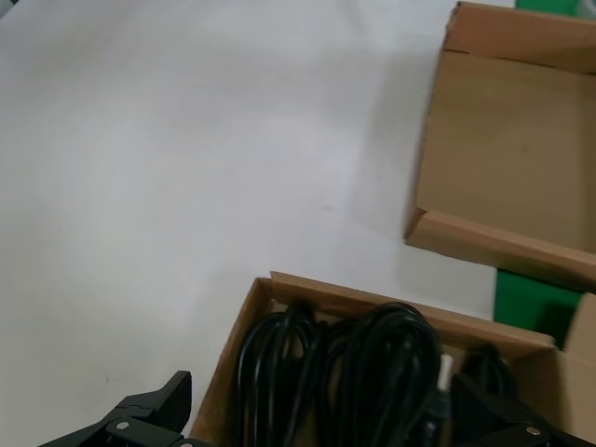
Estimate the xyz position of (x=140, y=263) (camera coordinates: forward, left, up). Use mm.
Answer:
(302, 133, -31)

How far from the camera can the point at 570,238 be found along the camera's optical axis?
0.973 feet

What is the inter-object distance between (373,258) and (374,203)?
0.051 metres

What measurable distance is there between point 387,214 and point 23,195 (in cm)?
33.2

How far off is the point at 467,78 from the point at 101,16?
0.431 m

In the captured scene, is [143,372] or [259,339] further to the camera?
[143,372]

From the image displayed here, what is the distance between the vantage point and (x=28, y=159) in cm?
35.0

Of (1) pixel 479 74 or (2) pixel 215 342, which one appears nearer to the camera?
(2) pixel 215 342

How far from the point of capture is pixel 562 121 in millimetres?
347

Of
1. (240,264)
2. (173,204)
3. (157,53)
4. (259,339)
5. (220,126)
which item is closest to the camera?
(259,339)

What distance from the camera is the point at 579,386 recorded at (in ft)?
0.674

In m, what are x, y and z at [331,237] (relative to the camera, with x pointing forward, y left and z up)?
(0.306, -0.026, -0.010)

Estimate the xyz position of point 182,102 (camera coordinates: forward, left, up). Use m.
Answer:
(0.375, 0.121, 0.127)

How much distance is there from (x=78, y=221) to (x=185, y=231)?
0.324 feet

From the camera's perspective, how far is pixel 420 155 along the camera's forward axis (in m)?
0.332

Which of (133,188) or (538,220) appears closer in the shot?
(538,220)

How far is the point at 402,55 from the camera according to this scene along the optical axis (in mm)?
394

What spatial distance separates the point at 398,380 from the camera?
19.1 cm

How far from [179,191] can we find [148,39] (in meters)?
0.215

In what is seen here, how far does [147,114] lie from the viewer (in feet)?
1.213

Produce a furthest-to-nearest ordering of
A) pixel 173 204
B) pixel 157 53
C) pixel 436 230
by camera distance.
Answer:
1. pixel 157 53
2. pixel 173 204
3. pixel 436 230

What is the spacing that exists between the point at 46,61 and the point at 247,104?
0.245 metres

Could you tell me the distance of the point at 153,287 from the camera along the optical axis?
0.960 feet
